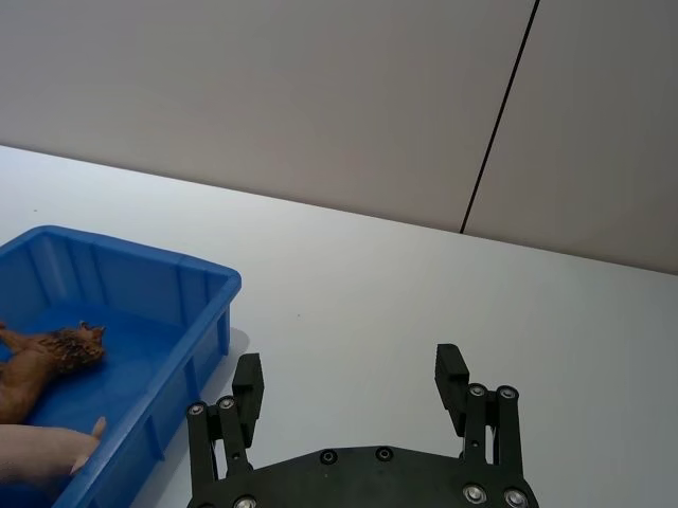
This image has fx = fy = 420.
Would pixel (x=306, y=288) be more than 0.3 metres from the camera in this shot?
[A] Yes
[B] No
[A]
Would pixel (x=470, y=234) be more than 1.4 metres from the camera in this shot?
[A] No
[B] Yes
[A]
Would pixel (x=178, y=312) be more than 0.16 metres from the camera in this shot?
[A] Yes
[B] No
[A]
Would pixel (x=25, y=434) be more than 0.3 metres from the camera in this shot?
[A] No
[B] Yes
[A]
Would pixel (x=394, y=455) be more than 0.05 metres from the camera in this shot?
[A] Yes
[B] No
[A]
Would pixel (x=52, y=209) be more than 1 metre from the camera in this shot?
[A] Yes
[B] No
[B]
